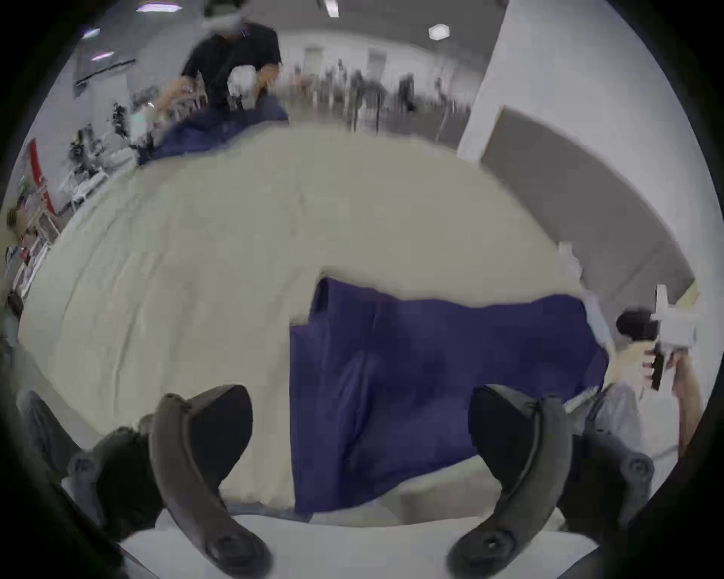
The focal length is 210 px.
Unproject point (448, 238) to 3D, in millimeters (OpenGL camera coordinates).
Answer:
(205, 122, -474)

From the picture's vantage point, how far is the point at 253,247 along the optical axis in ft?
1.098

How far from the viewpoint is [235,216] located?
0.369 m

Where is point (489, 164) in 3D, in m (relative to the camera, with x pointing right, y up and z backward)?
(0.680, 0.675, -0.887)

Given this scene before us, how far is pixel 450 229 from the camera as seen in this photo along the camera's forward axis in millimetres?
500

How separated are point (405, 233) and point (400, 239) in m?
0.027

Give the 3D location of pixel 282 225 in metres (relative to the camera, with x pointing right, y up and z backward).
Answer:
(-0.152, 0.124, -0.377)

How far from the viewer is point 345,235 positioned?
397mm

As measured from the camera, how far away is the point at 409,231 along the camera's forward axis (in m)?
0.450

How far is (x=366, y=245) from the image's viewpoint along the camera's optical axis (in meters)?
0.393

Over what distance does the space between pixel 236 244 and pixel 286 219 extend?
0.354ft

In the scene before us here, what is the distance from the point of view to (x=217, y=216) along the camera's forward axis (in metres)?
0.361

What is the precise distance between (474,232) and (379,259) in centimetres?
33.4

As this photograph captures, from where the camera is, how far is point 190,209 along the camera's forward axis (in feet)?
1.181

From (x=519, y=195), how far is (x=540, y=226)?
0.624 feet

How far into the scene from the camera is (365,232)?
415mm
